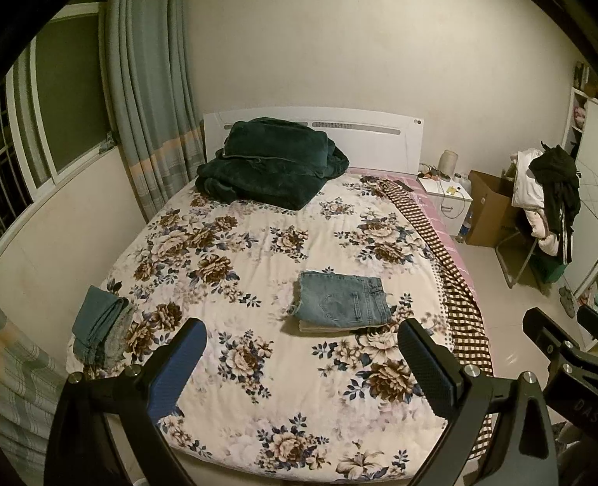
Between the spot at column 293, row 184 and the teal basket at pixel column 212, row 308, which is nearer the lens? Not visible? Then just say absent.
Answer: absent
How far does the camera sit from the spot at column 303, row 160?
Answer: about 1.62 m
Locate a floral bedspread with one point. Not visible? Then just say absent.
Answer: column 240, row 258
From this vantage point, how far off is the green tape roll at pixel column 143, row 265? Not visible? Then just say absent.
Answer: absent
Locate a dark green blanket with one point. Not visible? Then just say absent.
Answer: column 267, row 165
